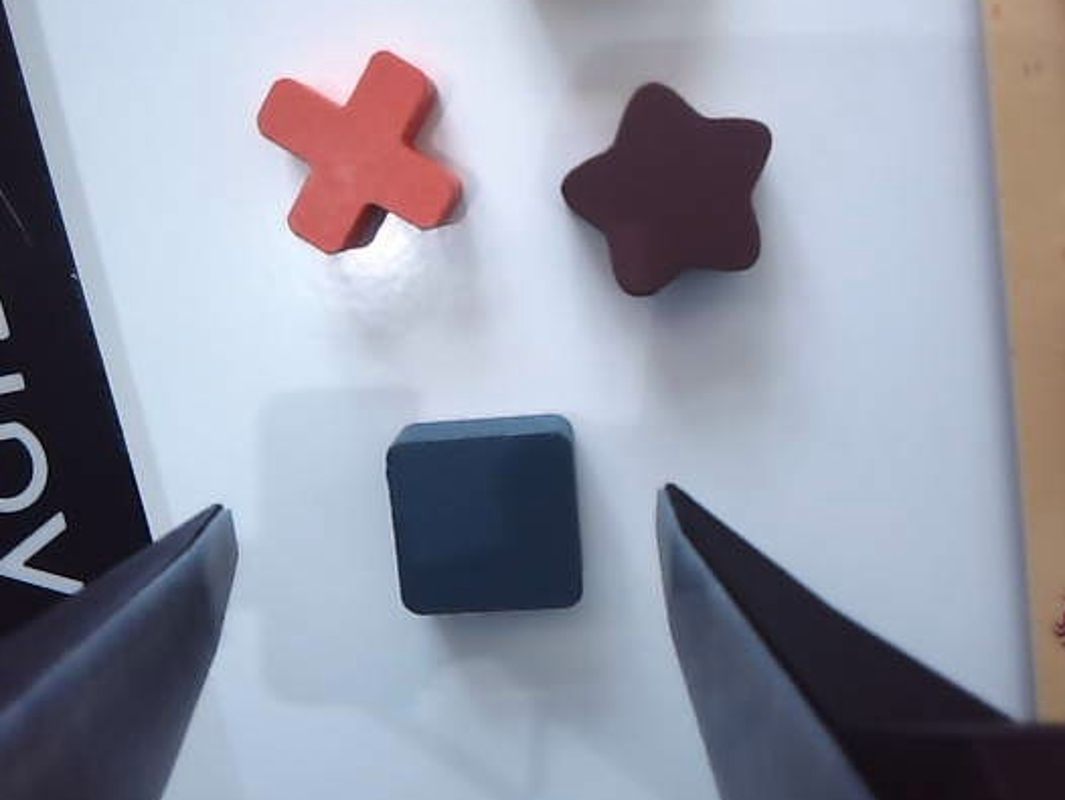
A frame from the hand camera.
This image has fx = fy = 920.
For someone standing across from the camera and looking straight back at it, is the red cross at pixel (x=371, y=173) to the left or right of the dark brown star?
Right

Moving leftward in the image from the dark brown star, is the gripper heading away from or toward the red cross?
Toward

